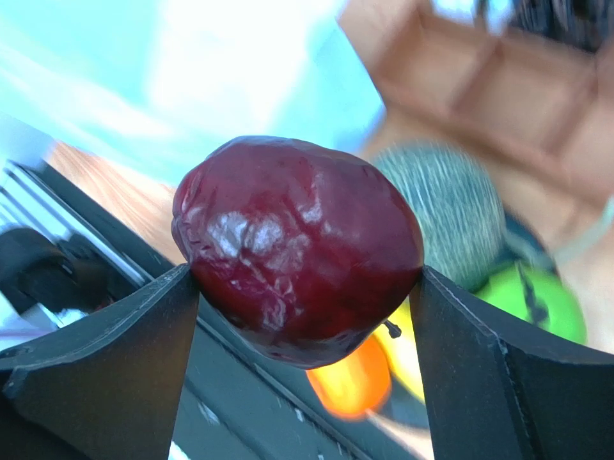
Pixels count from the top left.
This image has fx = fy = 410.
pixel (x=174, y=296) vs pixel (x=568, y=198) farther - Pixel (x=568, y=198)
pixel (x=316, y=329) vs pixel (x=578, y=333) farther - Pixel (x=578, y=333)
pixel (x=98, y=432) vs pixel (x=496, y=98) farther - Pixel (x=496, y=98)
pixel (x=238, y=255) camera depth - 116 mm
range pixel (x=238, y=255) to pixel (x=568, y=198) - 348 mm
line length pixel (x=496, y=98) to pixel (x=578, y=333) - 234 mm
